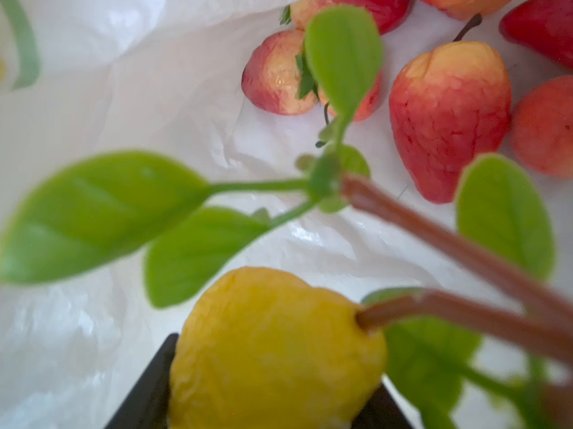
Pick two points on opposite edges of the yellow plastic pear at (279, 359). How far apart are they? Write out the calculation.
True span: about 4.8 cm
Edge pixels: (174, 359), (385, 359)
Span in pixels = 385 - 174 = 211 px
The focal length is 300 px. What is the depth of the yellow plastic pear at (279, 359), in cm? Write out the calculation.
Depth = focal length * true span / span in pixels = 300 * 4.8 / 211 = 6.8 cm
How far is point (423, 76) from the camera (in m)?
0.150
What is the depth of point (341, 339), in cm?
6.7
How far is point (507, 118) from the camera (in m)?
0.146
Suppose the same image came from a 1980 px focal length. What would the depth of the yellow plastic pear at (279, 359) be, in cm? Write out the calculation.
Depth = focal length * true span / span in pixels = 1980 * 4.8 / 211 = 45.0 cm
